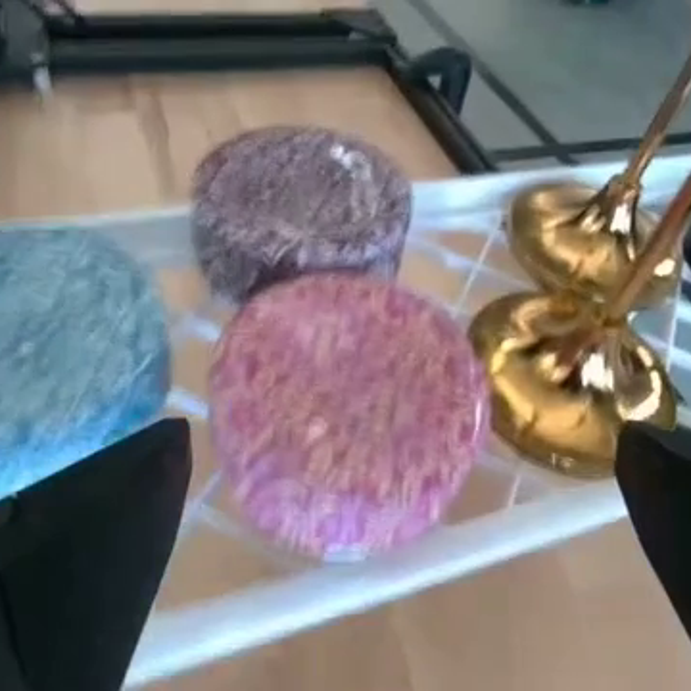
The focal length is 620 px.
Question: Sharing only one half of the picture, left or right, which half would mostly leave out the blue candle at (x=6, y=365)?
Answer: right

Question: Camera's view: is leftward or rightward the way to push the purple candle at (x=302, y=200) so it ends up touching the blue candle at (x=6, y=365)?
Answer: leftward

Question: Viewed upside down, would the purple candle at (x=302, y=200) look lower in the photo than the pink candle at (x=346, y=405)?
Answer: yes

